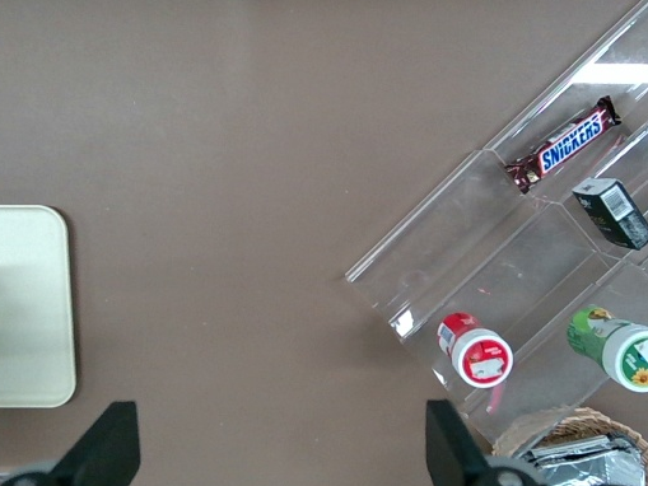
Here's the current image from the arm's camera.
Q: what is distance of pixel (169, 459) to the camera
1) 65.8 centimetres
2) 31.3 centimetres
A: 1
Q: Is pixel (57, 210) less than 40 centimetres away from where the picture was taken?
1) Yes
2) No
A: 2
Q: What depth does the camera see pixel (334, 370) at?
1) 64.0 centimetres
2) 99.9 centimetres
A: 1
